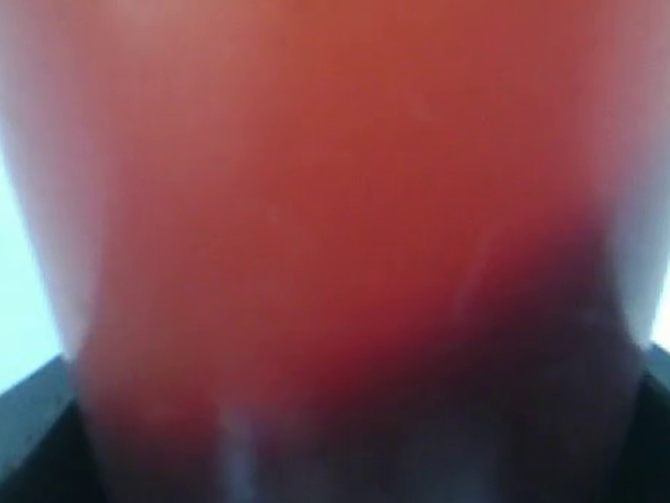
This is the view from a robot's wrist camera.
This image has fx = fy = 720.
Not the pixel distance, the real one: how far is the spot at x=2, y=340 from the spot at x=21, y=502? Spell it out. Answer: thirty-three centimetres
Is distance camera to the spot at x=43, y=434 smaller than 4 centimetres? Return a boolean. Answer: false
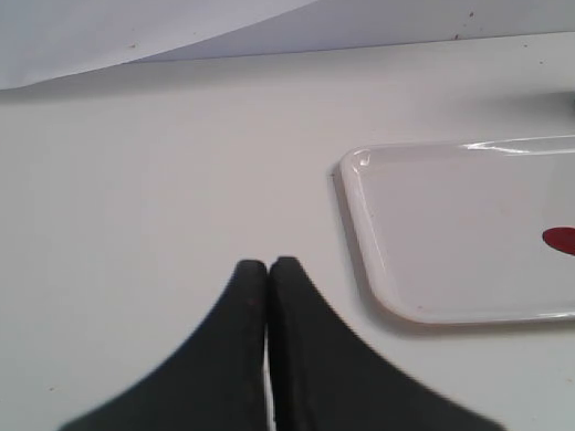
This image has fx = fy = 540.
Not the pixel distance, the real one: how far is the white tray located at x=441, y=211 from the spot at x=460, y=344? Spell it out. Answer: twelve centimetres
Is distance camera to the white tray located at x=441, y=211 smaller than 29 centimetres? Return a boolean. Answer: false
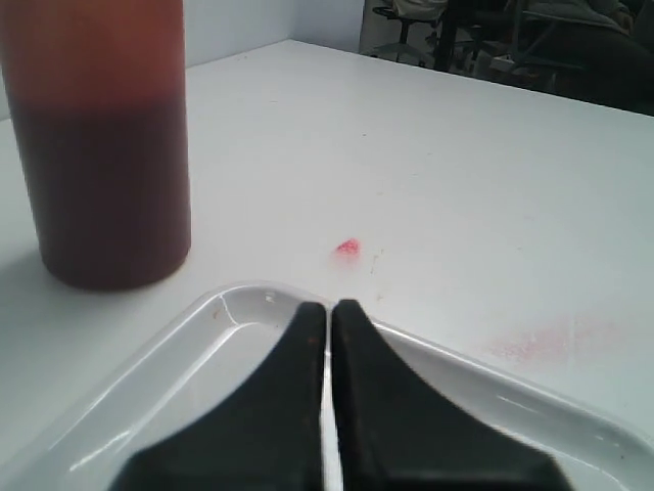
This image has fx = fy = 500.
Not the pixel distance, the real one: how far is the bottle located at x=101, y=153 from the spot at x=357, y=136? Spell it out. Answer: twenty-eight centimetres
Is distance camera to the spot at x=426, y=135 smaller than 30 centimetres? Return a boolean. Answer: false
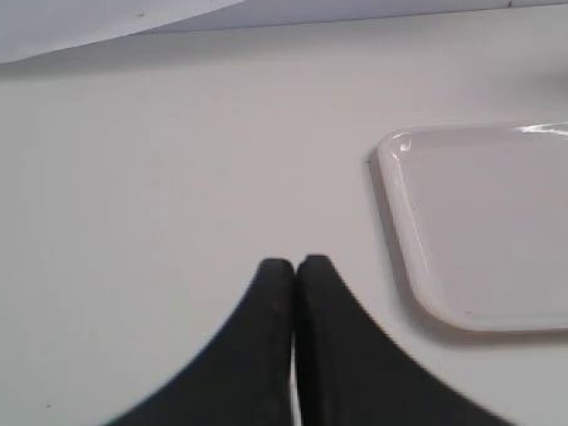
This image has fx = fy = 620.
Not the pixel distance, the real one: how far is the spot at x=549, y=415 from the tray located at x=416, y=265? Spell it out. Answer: eleven centimetres
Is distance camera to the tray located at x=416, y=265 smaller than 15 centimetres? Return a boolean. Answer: false
